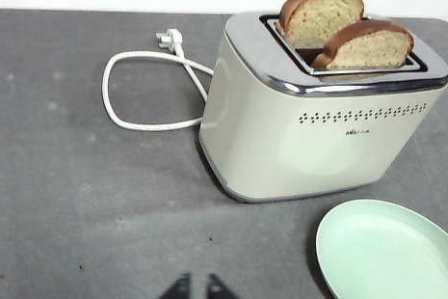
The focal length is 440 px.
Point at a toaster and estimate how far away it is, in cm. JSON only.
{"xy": [291, 129], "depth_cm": 44.1}
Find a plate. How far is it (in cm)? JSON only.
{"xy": [396, 271], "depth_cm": 51.0}
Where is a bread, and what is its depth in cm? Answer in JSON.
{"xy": [319, 11], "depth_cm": 47.1}
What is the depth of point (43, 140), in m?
0.55
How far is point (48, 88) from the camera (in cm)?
62.0
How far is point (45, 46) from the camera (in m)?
0.69
